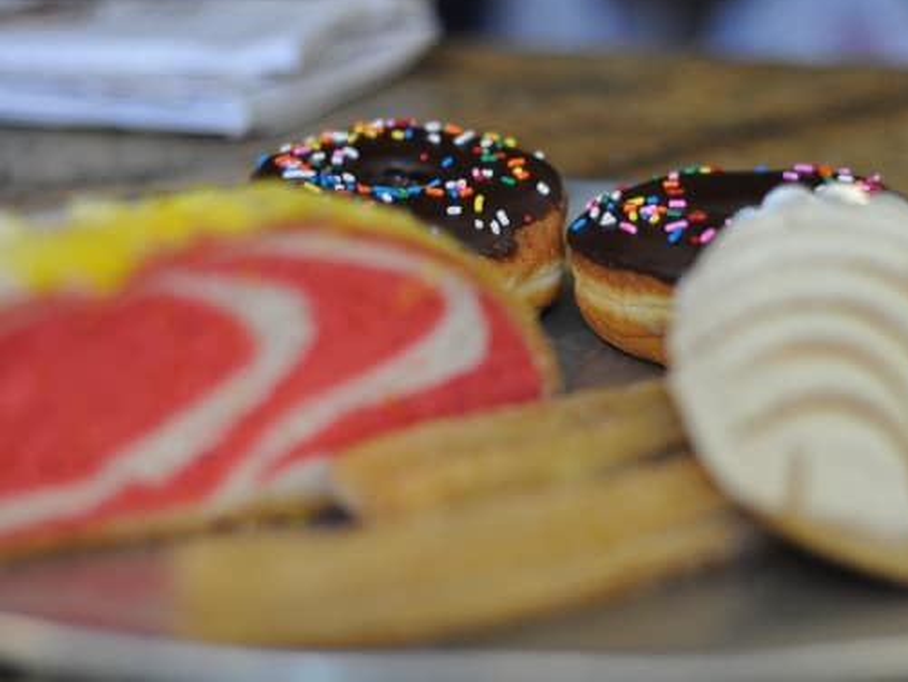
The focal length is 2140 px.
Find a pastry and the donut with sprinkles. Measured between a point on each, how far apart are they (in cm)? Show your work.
Pastry: at (470, 528), depth ≈ 44.3 cm
Donut with sprinkles: at (669, 240), depth ≈ 56.5 cm
Gap in the image plane ≈ 8.1 cm
Depth gap = 56.5 − 44.3 = 12.2 cm
Straight-line distance = √(gap in the image plane² + depth gap²) = √(8.1² + 12.2²) = 14.6 cm
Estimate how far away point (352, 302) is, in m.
0.484
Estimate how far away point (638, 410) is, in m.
0.487
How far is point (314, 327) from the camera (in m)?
0.481
